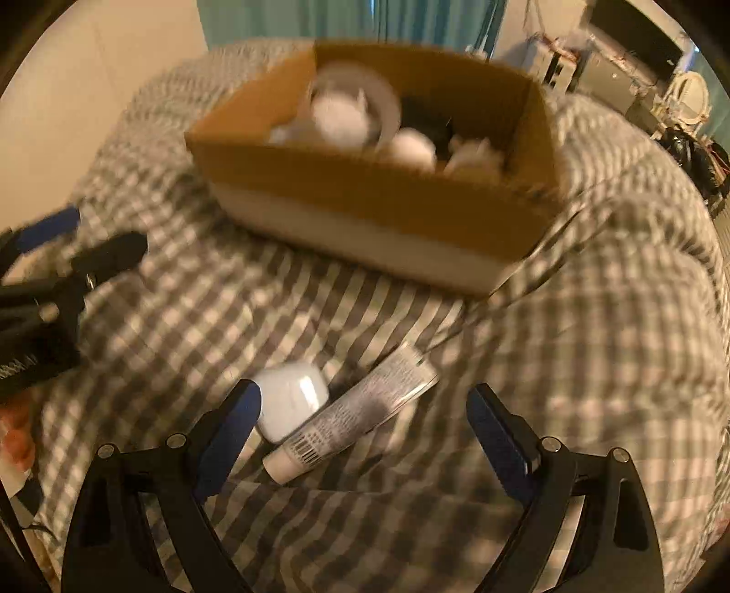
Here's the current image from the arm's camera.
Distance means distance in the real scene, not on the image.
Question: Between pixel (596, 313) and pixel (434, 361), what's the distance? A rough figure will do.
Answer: about 11 centimetres

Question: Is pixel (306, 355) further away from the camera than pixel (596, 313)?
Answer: yes

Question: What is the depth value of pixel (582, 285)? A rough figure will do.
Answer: about 14 centimetres

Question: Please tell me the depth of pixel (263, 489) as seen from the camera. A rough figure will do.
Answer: about 14 centimetres

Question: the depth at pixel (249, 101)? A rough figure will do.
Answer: about 17 centimetres

